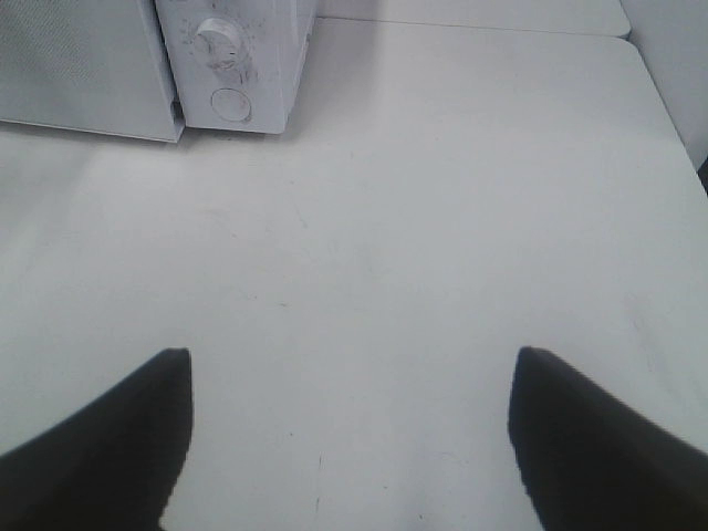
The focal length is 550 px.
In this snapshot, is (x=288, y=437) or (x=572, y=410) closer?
(x=572, y=410)

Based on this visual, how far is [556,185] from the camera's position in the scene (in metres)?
0.511

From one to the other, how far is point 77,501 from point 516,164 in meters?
0.506

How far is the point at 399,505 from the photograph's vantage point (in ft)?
1.088

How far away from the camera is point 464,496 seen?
0.336 m

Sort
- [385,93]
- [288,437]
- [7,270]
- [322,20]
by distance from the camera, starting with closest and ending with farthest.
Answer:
[288,437], [7,270], [385,93], [322,20]

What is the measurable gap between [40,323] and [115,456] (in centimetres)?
37.1

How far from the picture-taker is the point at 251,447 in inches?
13.78

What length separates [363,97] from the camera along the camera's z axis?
0.583 metres

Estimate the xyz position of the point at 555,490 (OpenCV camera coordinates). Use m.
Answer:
(0.037, 0.045, 0.101)

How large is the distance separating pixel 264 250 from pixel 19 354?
0.607 ft

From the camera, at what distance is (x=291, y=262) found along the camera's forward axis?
1.453ft

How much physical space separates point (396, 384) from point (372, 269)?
0.099 meters

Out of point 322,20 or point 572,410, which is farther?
point 322,20

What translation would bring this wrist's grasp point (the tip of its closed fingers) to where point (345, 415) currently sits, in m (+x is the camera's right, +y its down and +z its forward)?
(-0.005, 0.082, 0.245)

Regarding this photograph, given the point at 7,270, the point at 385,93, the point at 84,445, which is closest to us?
the point at 84,445

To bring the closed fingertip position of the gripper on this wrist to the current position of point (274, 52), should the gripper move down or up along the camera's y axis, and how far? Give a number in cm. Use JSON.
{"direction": "up", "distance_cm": 18.6}

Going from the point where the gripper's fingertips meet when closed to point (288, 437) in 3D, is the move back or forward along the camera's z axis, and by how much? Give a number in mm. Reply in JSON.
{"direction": "forward", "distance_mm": 234}

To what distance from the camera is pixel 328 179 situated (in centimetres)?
50.3

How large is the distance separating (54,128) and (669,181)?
0.586 metres

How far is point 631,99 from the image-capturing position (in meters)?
0.603

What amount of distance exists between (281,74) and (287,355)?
236 millimetres

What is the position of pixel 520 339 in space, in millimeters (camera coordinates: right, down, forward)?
(122, 70, 406)

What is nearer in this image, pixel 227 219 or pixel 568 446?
pixel 568 446

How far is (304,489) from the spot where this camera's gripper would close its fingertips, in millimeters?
246

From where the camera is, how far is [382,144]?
53.7 centimetres

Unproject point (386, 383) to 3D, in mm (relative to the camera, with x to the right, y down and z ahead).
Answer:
(23, 96, 380)
